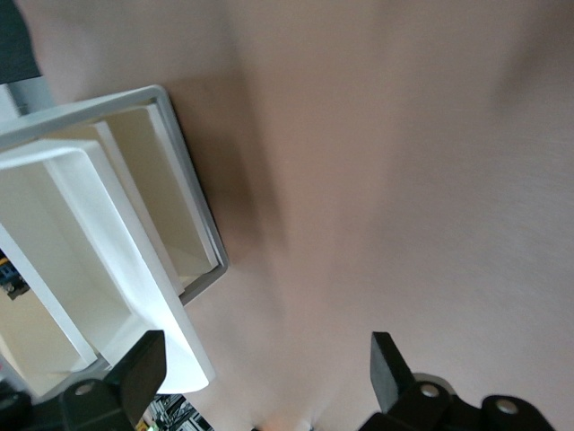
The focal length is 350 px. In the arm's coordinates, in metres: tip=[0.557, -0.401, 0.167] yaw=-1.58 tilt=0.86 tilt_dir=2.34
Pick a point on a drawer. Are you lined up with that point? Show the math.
Drawer: pixel (135, 269)
Spot straight below the gripper: (415, 194)
Offset right in the picture ≈ -0.247 m
Offset up in the picture ≈ -0.132 m
Picture right, in the arm's axes = (cos(yaw), sin(yaw)) = (cos(-1.58), sin(-1.58)) = (-0.009, -1.000)
Picture up, in the arm's axes = (-sin(yaw), cos(yaw)) = (1.000, -0.009)
Move = offset right × picture right + offset up × picture up = -0.247 × (-0.009, -1.000) + (-0.132) × (1.000, -0.009) = (-0.130, 0.248) m
Goal = tip + move = (0.557, -0.401) + (-0.130, 0.248) = (0.427, -0.153) m
Distance to move = √((-0.130)² + 0.248²) = 0.280 m
Lined up (within 0.02 m)? 0.280 ≥ 0.02, so no
